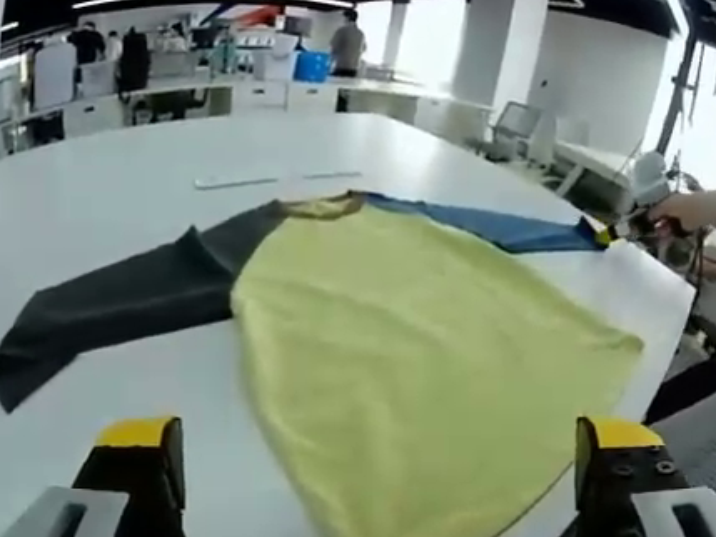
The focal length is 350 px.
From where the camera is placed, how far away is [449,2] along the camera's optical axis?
13.712ft

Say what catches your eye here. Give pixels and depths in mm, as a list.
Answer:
- white table [77,209]: 416 mm

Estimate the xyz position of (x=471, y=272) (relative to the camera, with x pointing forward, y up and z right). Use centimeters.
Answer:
(38.5, -0.5, 12.8)

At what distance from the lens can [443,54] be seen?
4.547 metres

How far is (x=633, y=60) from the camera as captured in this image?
283.4cm

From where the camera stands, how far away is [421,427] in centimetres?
21.6

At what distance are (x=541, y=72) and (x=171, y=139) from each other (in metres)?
5.043

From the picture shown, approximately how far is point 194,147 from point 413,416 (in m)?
0.729

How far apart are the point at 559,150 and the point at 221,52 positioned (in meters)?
4.801

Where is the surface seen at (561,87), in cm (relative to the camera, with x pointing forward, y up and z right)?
(378.8, 249.7, 274.3)

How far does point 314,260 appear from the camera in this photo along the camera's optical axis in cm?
36.5

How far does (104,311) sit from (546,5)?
5286mm

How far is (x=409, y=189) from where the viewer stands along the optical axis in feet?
1.965

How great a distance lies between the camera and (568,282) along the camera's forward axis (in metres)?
0.404

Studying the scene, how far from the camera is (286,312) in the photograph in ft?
0.966

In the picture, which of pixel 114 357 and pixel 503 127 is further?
pixel 503 127

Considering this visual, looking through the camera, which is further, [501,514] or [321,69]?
[321,69]

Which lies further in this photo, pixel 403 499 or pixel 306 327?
pixel 306 327
